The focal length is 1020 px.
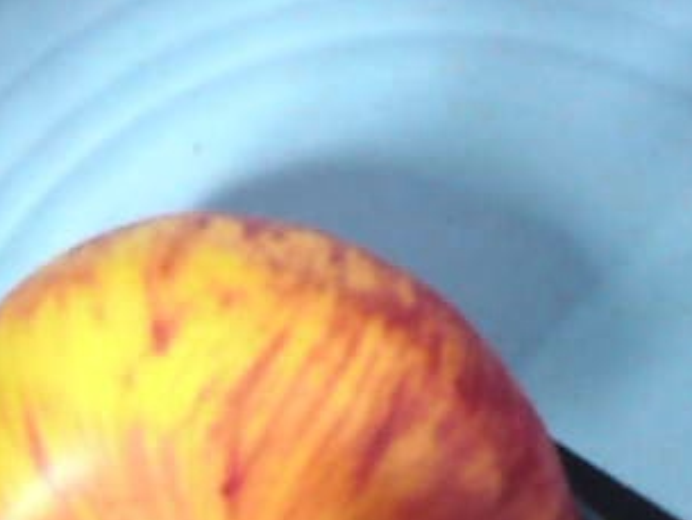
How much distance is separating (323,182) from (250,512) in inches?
2.82

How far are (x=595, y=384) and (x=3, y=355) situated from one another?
89 mm

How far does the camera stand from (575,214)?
14.3cm

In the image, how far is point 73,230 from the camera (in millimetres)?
143

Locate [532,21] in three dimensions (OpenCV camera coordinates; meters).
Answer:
(0.024, -0.032, 0.139)

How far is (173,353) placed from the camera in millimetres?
80

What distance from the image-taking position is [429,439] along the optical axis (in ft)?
0.27

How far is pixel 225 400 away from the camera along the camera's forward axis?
79mm

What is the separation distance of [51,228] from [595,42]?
0.258ft

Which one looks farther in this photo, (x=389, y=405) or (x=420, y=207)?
(x=420, y=207)

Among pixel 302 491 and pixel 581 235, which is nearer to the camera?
pixel 302 491

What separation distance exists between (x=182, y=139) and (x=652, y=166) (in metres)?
0.06

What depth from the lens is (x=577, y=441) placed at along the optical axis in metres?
0.15

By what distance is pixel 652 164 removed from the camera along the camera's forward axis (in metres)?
0.14

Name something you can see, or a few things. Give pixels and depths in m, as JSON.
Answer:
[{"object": "light-blue plate", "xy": [393, 46], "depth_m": 0.140}]

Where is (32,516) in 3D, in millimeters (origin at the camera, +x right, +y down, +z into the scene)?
(-24, 20, 76)

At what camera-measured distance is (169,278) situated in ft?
0.28
